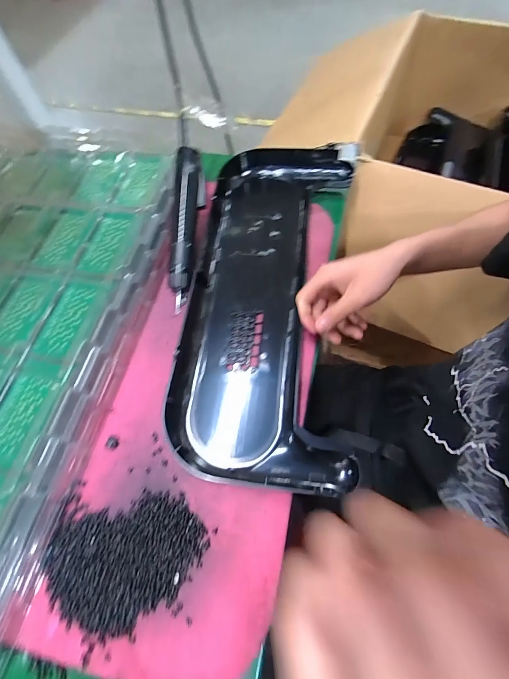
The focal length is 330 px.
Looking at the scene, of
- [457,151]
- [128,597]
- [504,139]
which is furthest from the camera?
[457,151]

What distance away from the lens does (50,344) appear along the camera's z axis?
1.234ft

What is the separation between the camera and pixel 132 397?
39.6cm

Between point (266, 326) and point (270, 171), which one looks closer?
point (266, 326)

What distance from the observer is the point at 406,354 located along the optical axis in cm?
93.0

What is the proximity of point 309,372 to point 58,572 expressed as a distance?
32.8 cm

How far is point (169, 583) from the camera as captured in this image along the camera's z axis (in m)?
0.310

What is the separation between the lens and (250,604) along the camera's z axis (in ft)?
1.013

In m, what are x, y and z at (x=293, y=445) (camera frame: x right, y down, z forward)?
(0.043, 0.116, 0.356)

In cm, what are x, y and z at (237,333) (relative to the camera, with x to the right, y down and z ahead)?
(-2.2, -0.7, 42.7)

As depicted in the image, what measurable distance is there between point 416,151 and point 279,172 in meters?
0.560

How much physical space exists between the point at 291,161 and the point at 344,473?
1.530 ft

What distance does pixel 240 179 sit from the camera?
0.526 metres

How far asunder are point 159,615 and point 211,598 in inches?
1.93

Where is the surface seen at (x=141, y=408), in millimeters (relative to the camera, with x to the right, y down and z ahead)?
(-135, 83, 391)

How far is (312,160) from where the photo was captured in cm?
52.5

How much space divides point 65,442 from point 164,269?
262mm

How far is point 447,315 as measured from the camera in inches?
22.13

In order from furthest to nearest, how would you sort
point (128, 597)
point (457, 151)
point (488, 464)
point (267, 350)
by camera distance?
point (457, 151) → point (267, 350) → point (128, 597) → point (488, 464)

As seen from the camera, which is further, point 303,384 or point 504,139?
point 504,139

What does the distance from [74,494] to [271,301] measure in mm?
323

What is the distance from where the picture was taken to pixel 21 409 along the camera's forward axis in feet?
1.128
